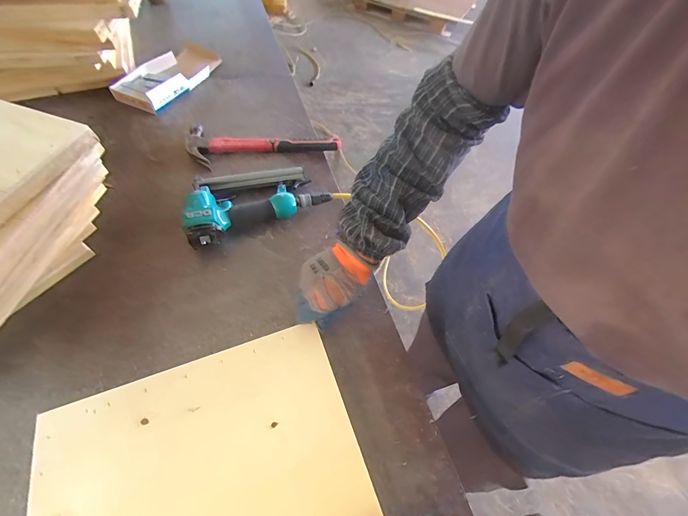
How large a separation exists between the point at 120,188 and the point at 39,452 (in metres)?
0.468

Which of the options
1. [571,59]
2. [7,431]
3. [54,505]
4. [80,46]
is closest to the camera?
[571,59]

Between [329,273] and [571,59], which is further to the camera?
[329,273]

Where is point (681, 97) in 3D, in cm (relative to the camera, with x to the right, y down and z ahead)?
(19.3, -9.2, 18.2)

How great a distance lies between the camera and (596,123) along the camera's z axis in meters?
0.231

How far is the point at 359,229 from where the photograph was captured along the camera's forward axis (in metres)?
0.440

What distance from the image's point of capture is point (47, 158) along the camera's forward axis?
0.370 meters

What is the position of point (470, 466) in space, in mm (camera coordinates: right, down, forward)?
(269, 445, 678)

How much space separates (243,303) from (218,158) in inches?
13.46

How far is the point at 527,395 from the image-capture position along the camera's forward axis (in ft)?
1.441

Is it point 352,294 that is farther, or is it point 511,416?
point 511,416

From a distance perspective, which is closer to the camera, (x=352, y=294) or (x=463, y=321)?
(x=352, y=294)

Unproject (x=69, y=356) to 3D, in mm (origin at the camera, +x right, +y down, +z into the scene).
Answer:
(-404, 146, 469)

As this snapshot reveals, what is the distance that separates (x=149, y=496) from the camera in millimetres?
365

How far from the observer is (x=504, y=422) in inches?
20.39

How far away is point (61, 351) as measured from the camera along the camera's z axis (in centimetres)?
47.3

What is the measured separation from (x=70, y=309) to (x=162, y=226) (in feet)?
0.671

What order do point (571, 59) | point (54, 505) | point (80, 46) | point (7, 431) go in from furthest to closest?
point (80, 46) > point (7, 431) > point (54, 505) > point (571, 59)

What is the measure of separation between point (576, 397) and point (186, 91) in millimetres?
995

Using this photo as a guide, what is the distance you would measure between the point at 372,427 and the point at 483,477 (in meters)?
0.400

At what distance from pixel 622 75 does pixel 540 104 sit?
0.234ft

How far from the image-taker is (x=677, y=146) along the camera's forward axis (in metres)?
0.190

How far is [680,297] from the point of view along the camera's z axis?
0.213m
